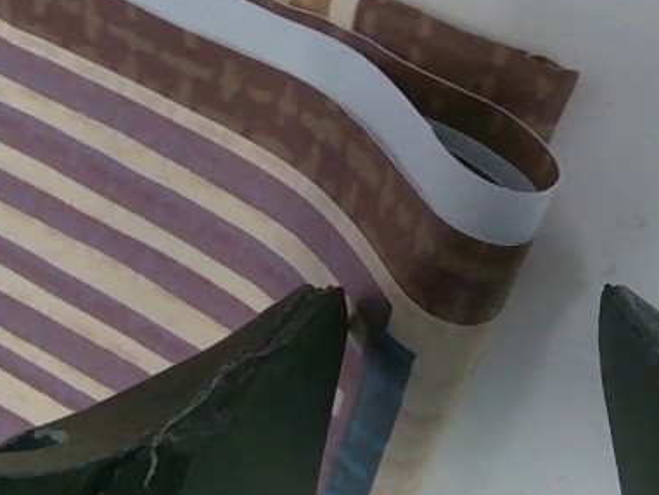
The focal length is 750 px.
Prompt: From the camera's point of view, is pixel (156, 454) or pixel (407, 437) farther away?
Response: pixel (407, 437)

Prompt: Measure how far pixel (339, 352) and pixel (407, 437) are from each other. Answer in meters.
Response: 0.024

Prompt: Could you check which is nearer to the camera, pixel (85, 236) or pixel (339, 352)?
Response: pixel (339, 352)

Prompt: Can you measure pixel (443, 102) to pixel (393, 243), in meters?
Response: 0.030

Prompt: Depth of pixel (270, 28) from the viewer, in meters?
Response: 0.160

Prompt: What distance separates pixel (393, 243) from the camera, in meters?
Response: 0.142

